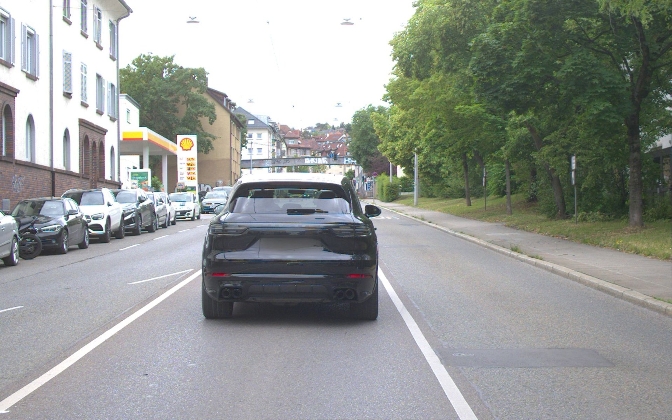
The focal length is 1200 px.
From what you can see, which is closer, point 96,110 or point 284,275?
point 284,275

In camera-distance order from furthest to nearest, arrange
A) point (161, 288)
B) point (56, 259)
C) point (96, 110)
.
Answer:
point (96, 110) → point (56, 259) → point (161, 288)

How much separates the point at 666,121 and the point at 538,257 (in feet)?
41.4

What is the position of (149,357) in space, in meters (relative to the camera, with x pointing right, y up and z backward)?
(-1.63, -1.34, -10.63)

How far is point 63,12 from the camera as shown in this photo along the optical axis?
47291 millimetres

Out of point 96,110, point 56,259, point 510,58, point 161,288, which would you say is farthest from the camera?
point 96,110

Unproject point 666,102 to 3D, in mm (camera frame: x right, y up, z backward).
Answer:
(9894, 3044, -35620)

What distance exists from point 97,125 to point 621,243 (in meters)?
31.9

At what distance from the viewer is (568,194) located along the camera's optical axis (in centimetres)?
3969

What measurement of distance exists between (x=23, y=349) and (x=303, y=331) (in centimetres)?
290

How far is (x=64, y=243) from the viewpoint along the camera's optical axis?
1153 inches

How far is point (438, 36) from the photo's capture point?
132 feet

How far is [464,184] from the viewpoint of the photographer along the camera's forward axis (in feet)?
254

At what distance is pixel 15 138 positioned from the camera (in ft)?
134

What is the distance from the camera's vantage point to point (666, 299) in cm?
1523

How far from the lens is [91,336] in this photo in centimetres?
1208

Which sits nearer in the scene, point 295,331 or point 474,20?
point 295,331

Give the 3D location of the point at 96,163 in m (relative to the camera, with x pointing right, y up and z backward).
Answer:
(-10.65, 1.86, -53.80)

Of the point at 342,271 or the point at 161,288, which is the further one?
the point at 161,288

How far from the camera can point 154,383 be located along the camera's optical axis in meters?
9.31

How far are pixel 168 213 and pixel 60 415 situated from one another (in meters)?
38.7

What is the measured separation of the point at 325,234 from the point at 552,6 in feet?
54.0

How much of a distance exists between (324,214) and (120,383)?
3781 mm
